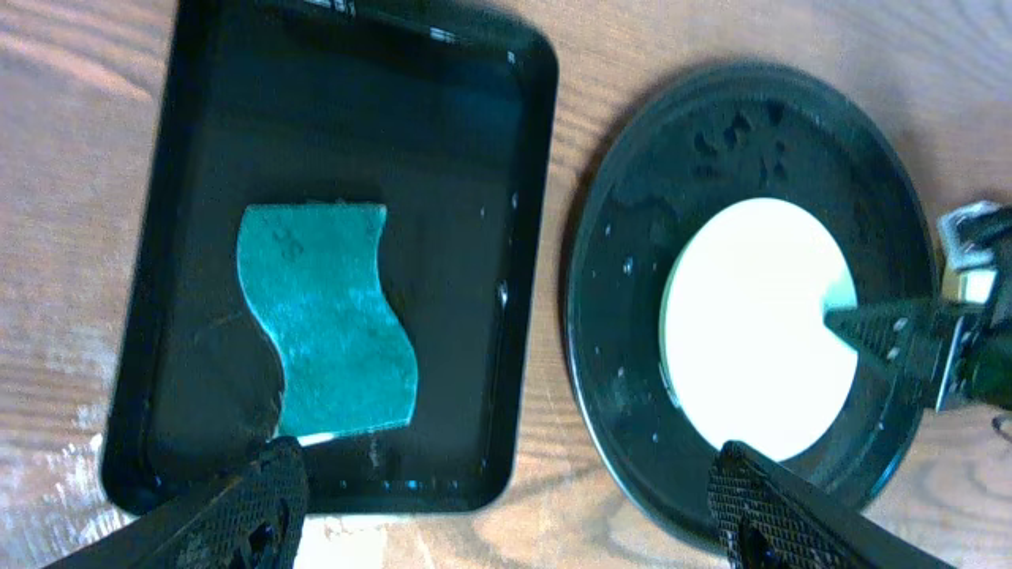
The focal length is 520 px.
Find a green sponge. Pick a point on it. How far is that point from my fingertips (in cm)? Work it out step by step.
Where the fingertips would meet: pixel (506, 466), depth ~ 9.5 cm
Green sponge: pixel (307, 253), depth ~ 27.1 cm
Ahead = object depth - fingertip depth = 27.1 - 9.5 = 17.6 cm
Right of the fingertips ~ -10.7 cm
Down from the fingertips ~ -5.0 cm
Straight-line distance = sqrt(ahead**2 + right**2 + down**2) = sqrt(17.6**2 + (-10.7)**2 + (-5.0)**2) = 21.2 cm
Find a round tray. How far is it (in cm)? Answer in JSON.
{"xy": [750, 133], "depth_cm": 38.1}
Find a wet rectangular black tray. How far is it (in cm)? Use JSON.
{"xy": [364, 101], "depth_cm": 28.7}
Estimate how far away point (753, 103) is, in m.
0.378
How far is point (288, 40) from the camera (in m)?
0.273
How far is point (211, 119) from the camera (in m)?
0.259
